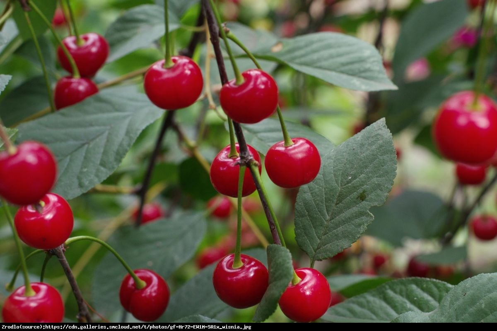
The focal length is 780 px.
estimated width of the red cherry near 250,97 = 2 cm
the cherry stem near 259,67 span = 4 cm
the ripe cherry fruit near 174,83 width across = 2 cm
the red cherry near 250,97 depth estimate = 26 cm
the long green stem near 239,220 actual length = 3 cm
